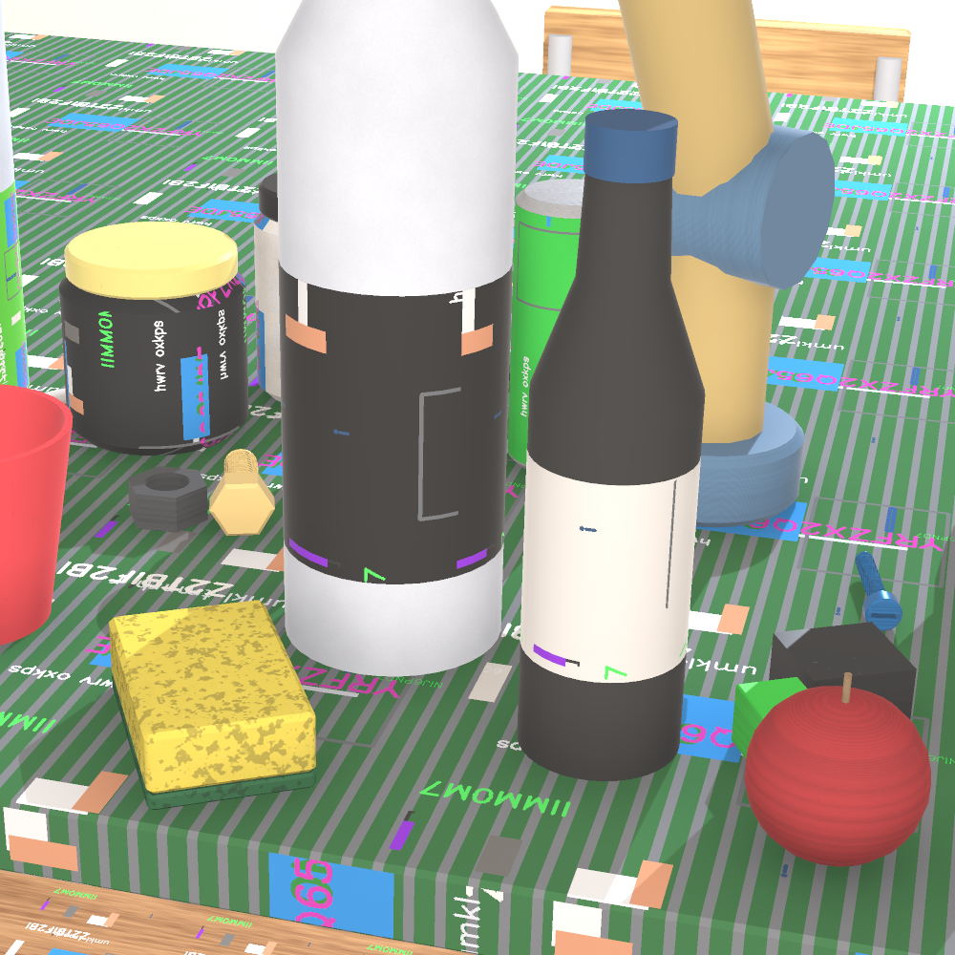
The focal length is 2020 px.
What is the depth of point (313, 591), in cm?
78.2
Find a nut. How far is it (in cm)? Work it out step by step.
Pixel: (167, 498)
Endpoints: (129, 500), (207, 497)
Span in the image = √((207 - 129)² + (500 - 497)²) = 78 px
True span ≈ 3.4 cm
Distance = focal length × true span / span in the image = 2020 × 3.4 / 78 = 88.1 cm
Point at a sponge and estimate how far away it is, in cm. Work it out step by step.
Pixel: (211, 705)
Endpoints: (121, 715), (303, 689)
Span in the image = √((303 - 121)² + (715 - 689)²) = 184 px
True span ≈ 6.9 cm
Distance = focal length × true span / span in the image = 2020 × 6.9 / 184 = 75.8 cm
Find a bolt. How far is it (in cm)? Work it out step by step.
Pixel: (242, 497)
Endpoints: (209, 509), (264, 483)
Span in the image = √((264 - 209)² + (509 - 483)²) = 61 px
True span ≈ 2.7 cm
Distance = focal length × true span / span in the image = 2020 × 2.7 / 61 = 89.4 cm
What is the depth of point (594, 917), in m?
0.653
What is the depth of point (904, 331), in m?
1.168
